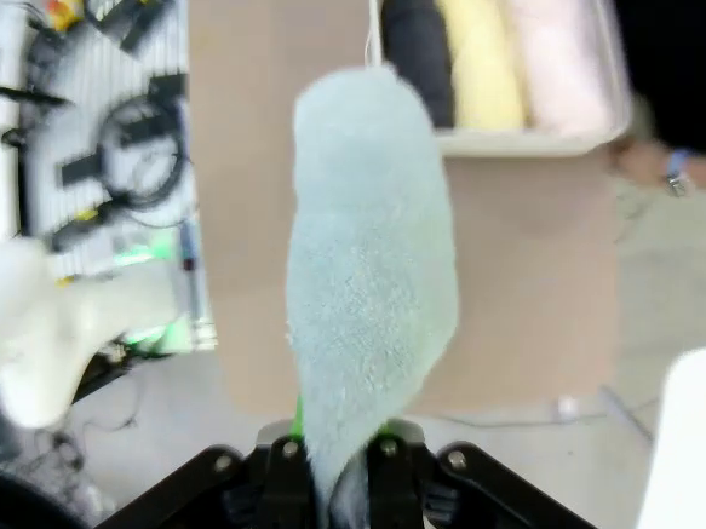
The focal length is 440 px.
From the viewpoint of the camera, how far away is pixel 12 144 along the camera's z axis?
2.533 feet

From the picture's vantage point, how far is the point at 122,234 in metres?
0.790

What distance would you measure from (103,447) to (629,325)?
2389 mm

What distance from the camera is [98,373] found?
4.698 ft

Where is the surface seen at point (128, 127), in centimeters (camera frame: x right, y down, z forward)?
(-44.7, -27.5, 77.2)

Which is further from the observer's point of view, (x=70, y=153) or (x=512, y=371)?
(x=70, y=153)

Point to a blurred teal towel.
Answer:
(369,272)

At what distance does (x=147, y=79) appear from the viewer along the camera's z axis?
2.523 ft

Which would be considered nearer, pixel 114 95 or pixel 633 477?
pixel 114 95

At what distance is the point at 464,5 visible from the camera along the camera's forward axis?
0.473 meters

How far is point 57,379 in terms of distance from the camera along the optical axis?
461 mm

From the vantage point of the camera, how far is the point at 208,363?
1.657 meters

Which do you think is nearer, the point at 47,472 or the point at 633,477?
the point at 633,477

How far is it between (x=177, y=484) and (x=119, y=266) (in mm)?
707

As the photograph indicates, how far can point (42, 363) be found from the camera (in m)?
0.437

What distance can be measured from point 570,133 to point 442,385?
383mm

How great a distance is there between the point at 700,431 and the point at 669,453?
2.94 inches

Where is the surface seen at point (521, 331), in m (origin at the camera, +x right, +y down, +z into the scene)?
(0.237, 0.093, 0.583)
